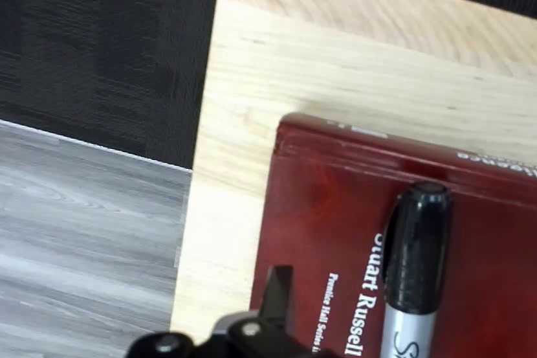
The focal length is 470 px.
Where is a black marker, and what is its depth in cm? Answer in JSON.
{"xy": [422, 215], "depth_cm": 17.7}
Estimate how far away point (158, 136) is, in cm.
111.1
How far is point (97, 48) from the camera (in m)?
1.04
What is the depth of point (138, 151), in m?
1.13
